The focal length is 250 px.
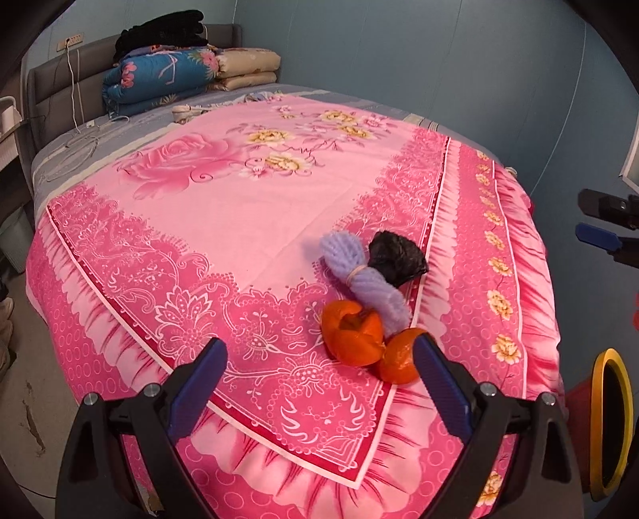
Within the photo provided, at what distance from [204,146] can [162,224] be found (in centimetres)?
30.7

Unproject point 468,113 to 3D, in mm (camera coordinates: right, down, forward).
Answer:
(939, -998, 1097)

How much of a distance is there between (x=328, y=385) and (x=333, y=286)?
0.109 m

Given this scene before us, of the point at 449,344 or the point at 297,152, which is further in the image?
the point at 297,152

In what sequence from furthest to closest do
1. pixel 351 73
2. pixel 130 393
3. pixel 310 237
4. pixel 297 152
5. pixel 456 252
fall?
1. pixel 351 73
2. pixel 297 152
3. pixel 456 252
4. pixel 310 237
5. pixel 130 393

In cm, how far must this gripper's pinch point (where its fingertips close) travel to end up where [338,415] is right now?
9.3

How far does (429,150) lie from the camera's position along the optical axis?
0.657m

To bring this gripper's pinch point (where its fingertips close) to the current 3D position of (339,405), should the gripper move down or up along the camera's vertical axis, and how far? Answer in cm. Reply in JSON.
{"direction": "down", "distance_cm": 7.4}

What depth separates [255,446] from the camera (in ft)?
0.484

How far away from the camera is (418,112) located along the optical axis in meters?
1.271

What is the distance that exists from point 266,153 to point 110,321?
0.445 m

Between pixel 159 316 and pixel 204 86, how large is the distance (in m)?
1.523

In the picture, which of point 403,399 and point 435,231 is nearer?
point 403,399

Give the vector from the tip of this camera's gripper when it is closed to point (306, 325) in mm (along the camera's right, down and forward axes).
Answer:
(-12, 16, 99)

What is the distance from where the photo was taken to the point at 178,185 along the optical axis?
0.365 meters

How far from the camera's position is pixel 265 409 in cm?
16.8

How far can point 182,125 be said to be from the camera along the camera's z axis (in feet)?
2.014

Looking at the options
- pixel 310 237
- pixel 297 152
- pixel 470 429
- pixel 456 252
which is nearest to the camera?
pixel 470 429

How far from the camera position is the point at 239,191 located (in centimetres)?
37.3

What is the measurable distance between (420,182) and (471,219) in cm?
13.6

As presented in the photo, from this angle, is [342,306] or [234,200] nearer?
[342,306]

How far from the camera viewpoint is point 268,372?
0.191 meters

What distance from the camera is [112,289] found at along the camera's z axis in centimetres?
20.7

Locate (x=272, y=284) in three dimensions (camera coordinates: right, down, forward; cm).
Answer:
(-5.0, 1.3, 26.0)

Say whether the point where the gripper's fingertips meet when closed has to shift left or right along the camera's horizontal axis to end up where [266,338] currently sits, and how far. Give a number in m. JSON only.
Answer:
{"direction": "left", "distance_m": 0.049}

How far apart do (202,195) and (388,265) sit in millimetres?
305

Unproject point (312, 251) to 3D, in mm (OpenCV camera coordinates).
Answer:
(-9, -25, 301)
